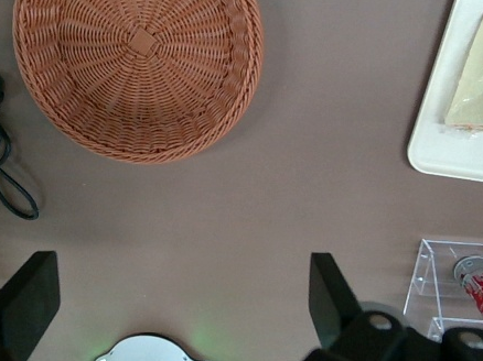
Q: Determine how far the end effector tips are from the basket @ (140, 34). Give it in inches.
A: 15.8 inches
